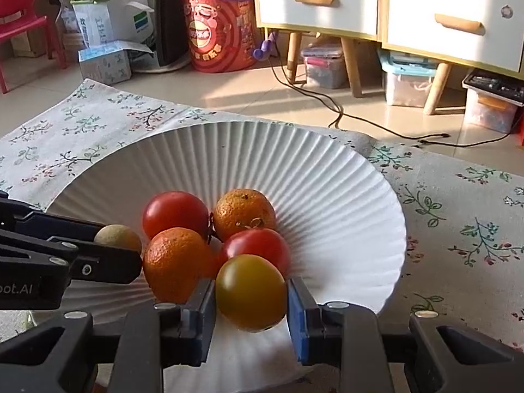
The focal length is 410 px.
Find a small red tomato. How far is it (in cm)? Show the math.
Pixel: (263, 242)
Edge pixels: (223, 243), (290, 255)
Apparent span = sqrt((290 - 223)^2 + (255 - 243)^2) = 68 px
Actual span ≈ 3.3 cm
Distance = focal length * actual span / apparent span = 410 * 3.3 / 68 = 19.9 cm
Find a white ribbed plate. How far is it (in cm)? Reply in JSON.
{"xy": [339, 213], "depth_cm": 23.1}
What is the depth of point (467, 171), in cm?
28.5
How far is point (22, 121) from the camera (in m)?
1.261
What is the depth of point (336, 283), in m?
0.190
